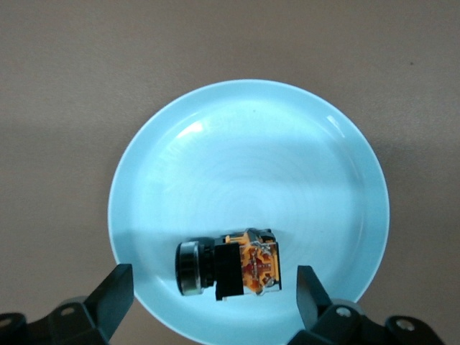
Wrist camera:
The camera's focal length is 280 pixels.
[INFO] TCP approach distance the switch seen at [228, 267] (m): 0.015
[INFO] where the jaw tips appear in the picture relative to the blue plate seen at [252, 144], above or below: below
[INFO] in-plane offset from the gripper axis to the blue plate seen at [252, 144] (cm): right 2.4, then up 8.1
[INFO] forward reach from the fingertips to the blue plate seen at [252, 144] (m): 0.033
